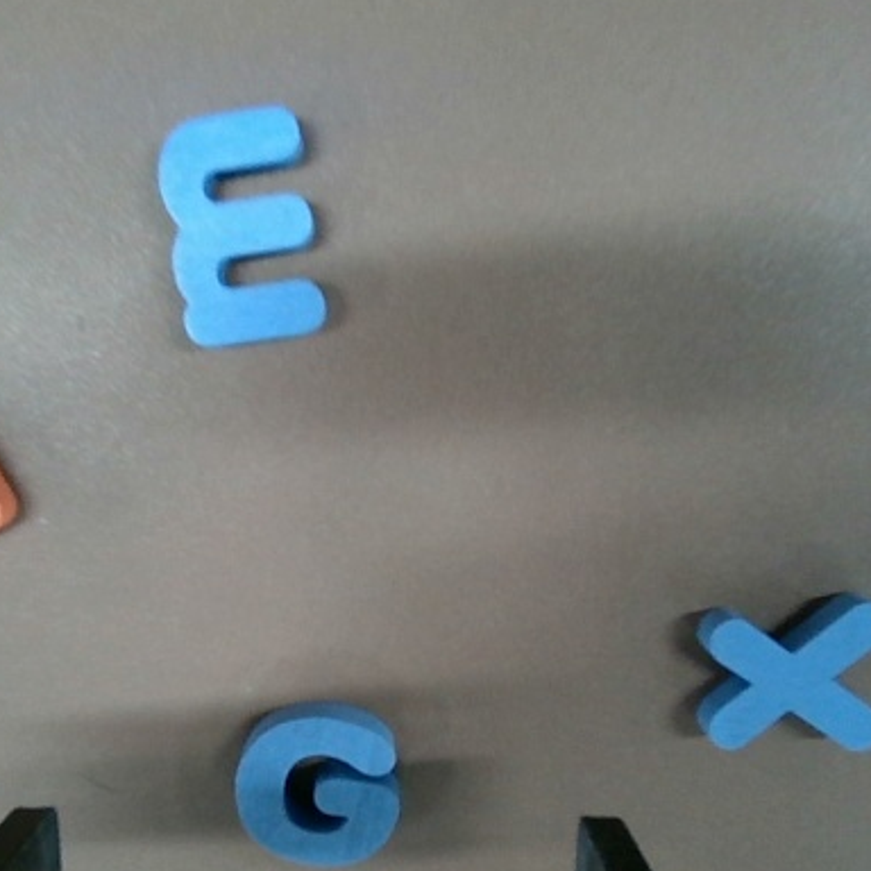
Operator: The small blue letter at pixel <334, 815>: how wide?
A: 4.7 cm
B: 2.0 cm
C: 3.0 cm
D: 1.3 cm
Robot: C
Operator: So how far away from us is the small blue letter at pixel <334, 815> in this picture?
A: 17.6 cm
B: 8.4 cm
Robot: A
